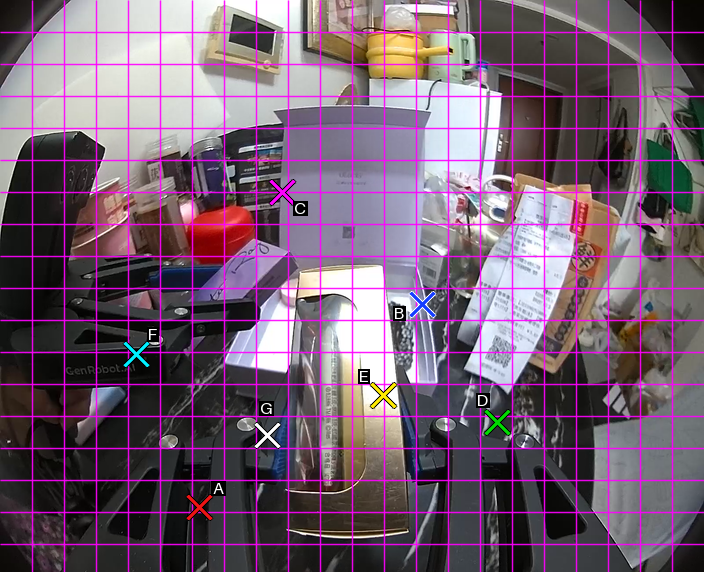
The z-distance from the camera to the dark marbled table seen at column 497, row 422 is 256 mm.
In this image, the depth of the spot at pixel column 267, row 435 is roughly 75 mm.
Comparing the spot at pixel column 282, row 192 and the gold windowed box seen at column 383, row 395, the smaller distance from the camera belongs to the gold windowed box seen at column 383, row 395.
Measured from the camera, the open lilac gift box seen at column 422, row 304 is 351 mm away.
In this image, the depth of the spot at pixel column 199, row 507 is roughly 178 mm.
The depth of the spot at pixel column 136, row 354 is 77 mm.
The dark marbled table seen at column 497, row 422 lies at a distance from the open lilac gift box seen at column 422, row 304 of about 182 mm.
